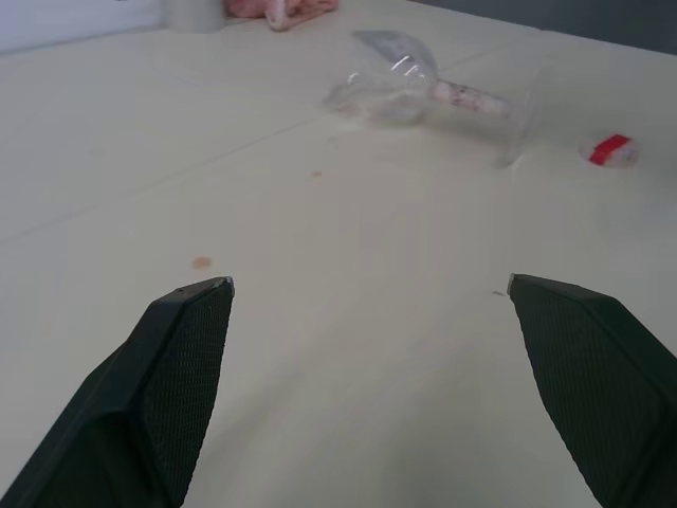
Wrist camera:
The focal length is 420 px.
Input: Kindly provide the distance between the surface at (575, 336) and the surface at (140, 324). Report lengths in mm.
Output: They're about 77 millimeters apart.
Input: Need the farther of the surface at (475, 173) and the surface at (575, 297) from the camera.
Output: I think the surface at (475, 173).
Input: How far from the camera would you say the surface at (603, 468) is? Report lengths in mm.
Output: The depth is 68 millimeters.
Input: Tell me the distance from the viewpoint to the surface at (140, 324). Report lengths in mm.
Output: I'd estimate 70 millimeters.
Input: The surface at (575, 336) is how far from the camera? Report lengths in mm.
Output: The surface at (575, 336) sits about 75 millimeters away.
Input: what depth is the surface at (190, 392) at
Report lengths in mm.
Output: Close to 73 millimeters.
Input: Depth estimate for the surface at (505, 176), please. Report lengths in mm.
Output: Roughly 290 millimeters from the viewpoint.
